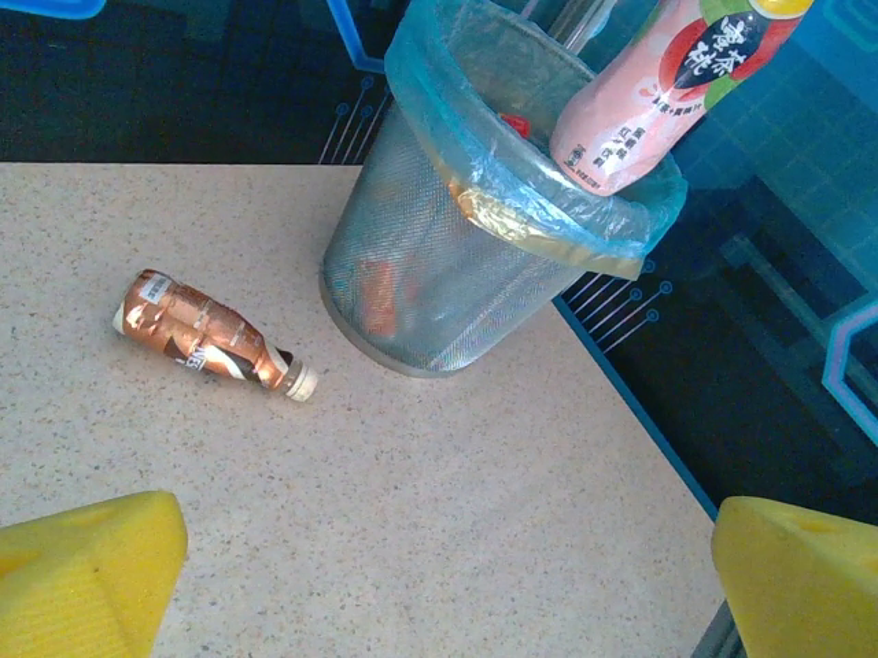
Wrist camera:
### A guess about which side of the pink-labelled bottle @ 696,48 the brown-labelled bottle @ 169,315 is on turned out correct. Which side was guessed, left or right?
left

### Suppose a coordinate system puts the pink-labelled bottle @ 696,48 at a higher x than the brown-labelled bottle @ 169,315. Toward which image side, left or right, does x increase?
right

